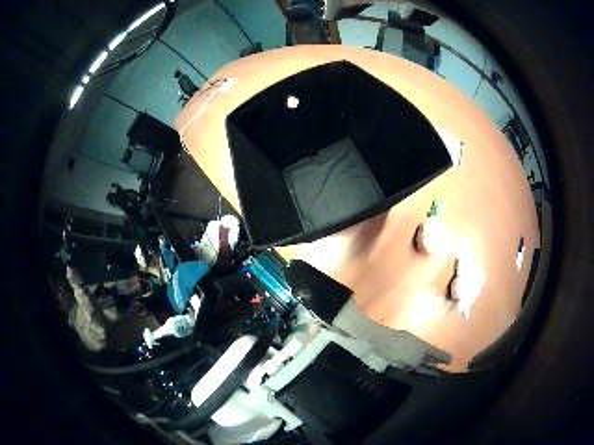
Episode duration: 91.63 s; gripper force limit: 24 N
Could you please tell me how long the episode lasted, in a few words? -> 91.63 s
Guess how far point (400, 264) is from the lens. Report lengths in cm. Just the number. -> 32.6
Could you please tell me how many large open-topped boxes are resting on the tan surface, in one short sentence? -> There is one large open-topped box.
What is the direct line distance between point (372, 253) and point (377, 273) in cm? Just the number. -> 6.3
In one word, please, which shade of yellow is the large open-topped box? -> Black
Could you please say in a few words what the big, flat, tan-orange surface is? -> A table
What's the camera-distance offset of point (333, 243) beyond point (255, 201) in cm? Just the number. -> 18.5
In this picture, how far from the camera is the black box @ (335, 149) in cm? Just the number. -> 42.9
